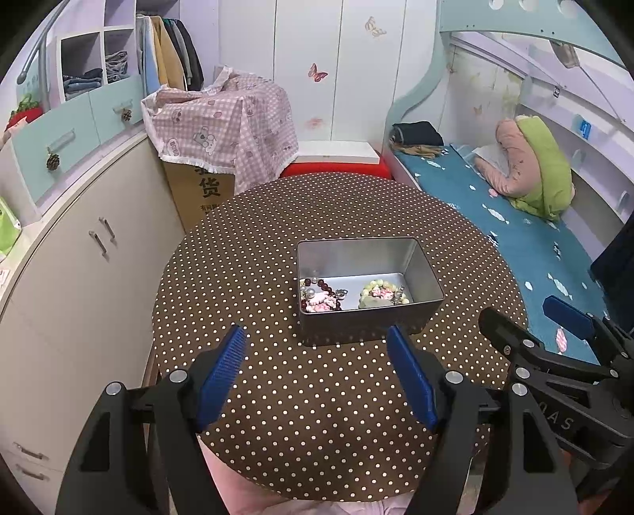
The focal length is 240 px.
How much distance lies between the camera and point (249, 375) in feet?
0.757

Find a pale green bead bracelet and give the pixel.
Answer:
(382,293)

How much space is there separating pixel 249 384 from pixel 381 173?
4.742 feet

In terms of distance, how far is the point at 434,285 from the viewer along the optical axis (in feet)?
0.779

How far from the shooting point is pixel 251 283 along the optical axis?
313 mm

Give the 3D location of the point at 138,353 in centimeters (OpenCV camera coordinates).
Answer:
(-72.9, 35.5, 75.2)

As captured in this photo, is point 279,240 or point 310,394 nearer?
point 310,394

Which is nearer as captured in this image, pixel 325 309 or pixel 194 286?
pixel 325 309

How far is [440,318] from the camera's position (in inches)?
11.03

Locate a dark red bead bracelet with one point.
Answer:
(319,296)

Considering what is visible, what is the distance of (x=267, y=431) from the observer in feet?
0.628

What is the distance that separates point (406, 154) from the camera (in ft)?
4.474

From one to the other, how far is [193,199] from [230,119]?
46.0cm

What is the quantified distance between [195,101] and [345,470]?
120.6cm

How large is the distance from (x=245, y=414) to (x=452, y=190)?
1294mm

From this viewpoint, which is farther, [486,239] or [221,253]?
[486,239]

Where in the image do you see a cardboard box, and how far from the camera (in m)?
[200,194], 1.039 m

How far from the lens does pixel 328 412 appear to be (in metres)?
0.207

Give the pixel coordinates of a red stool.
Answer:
(336, 170)

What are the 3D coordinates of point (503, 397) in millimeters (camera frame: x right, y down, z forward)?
(72, 51, 64)

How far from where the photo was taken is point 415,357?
0.086 meters

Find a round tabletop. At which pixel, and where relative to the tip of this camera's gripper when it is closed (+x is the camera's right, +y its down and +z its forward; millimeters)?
(277,416), offset (-38, 110, 72)
